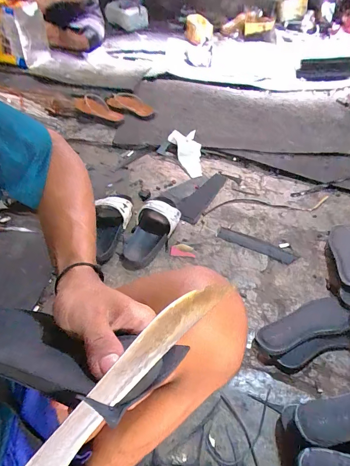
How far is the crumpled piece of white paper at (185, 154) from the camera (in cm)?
113.1
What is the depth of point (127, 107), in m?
1.307
